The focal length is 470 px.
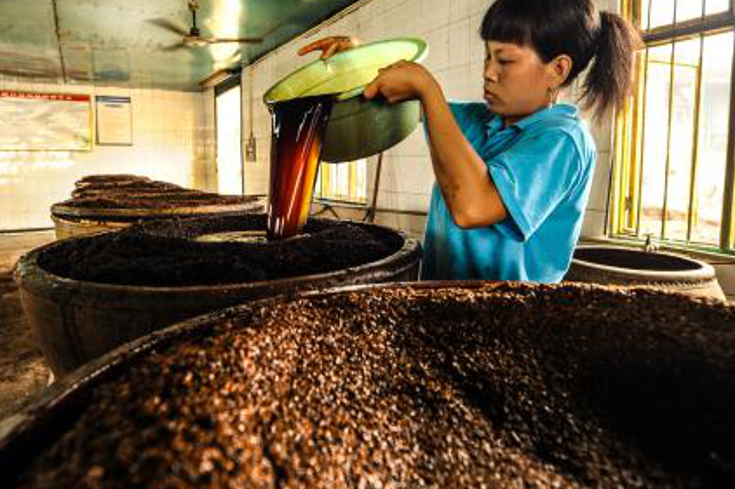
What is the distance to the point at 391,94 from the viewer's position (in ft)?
3.83

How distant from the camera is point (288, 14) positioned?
5005 mm

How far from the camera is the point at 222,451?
44 cm

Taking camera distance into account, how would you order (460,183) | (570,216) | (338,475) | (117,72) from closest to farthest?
(338,475) < (460,183) < (570,216) < (117,72)

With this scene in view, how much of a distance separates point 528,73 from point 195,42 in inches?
181

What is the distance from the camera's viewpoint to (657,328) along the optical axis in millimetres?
686

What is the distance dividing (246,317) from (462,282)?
1.21 feet

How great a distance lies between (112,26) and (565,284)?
6227 mm

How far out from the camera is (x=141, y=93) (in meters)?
9.05

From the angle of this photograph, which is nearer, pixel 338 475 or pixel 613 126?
pixel 338 475

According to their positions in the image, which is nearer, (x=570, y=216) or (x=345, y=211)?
(x=570, y=216)

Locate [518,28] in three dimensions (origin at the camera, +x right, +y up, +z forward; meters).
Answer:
(0.37, 0.54, 1.15)

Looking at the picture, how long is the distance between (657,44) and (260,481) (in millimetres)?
2950

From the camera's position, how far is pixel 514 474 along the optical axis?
586 mm

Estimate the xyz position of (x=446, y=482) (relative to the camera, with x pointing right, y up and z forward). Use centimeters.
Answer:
(9, -27, 56)

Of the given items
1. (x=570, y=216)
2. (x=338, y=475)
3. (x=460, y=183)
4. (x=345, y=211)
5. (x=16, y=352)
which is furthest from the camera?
(x=345, y=211)

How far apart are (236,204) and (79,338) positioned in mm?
1713

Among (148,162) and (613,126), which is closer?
(613,126)

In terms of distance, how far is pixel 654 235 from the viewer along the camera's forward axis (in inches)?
105

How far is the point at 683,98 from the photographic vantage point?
2.93m

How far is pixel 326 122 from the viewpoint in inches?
56.5

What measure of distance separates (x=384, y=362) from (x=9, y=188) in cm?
1002

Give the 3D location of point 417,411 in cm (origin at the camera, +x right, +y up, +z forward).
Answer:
(6, -22, 64)
